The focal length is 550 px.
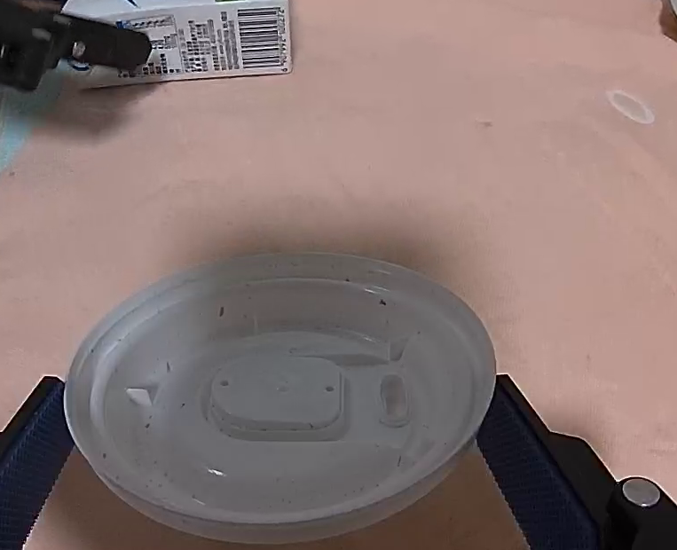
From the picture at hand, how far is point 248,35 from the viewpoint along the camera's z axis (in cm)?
22.4

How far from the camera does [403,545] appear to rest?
0.443ft

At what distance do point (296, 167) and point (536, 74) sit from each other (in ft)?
0.450

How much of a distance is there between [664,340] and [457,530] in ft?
0.325

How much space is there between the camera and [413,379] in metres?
0.121

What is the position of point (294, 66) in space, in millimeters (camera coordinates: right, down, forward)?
(-20, -99, 245)

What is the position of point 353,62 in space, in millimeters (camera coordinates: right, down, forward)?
(9, -102, 249)

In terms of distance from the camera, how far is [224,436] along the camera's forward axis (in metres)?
0.111

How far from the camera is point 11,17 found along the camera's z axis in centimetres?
13.2

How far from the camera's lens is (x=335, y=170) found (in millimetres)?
208

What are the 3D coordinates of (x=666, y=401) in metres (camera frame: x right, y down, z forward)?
(0.111, 0.044, 0.156)

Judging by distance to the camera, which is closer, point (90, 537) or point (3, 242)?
point (90, 537)

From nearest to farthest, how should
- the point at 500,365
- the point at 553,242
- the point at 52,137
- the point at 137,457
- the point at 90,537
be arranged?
the point at 137,457 < the point at 90,537 < the point at 500,365 < the point at 553,242 < the point at 52,137

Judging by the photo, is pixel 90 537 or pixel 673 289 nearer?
pixel 90 537

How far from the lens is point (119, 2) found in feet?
0.683

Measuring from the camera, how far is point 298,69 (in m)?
0.245

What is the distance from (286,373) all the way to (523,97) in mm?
185

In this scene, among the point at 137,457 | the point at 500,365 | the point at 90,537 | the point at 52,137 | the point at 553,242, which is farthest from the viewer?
the point at 52,137

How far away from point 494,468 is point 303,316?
6.0cm

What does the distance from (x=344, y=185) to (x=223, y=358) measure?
97 mm

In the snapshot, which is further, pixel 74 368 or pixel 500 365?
pixel 500 365

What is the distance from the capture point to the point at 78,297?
17.3 cm

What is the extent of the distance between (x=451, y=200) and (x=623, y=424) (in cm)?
10.3
